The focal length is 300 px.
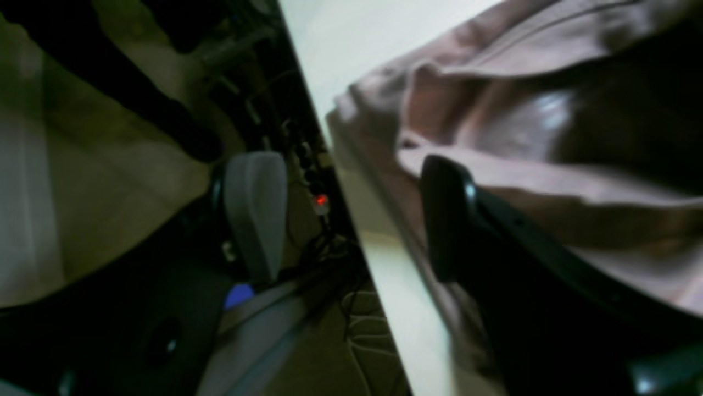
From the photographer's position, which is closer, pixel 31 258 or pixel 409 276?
pixel 409 276

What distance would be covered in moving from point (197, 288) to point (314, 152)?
866 millimetres

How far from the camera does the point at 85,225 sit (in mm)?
1099

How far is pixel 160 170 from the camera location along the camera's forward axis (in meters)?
1.081

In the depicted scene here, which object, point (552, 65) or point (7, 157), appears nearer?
point (552, 65)

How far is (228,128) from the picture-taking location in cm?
106.7

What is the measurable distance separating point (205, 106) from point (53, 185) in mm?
673

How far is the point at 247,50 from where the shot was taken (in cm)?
99.5

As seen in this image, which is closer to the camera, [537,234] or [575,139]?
[537,234]

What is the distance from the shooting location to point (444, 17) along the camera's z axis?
0.628 feet

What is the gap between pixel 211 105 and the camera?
1.081m

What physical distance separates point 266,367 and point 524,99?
25.2 cm

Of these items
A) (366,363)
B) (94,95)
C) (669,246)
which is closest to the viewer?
(669,246)

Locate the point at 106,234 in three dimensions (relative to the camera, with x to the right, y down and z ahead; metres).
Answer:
(-0.893, 0.131, 1.084)

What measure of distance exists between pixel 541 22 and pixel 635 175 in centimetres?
9.7

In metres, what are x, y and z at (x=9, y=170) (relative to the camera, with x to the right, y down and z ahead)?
(-1.259, -0.103, 1.078)

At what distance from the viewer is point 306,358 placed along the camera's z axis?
914 millimetres

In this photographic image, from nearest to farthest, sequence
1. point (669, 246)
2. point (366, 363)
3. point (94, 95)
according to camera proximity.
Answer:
1. point (669, 246)
2. point (366, 363)
3. point (94, 95)

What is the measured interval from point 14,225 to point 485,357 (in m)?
1.559

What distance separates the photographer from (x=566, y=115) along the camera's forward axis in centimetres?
17.0

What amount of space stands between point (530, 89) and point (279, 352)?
0.262m

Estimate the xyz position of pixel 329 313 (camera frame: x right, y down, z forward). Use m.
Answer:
(-0.070, 0.350, 0.920)

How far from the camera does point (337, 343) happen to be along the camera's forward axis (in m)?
0.908
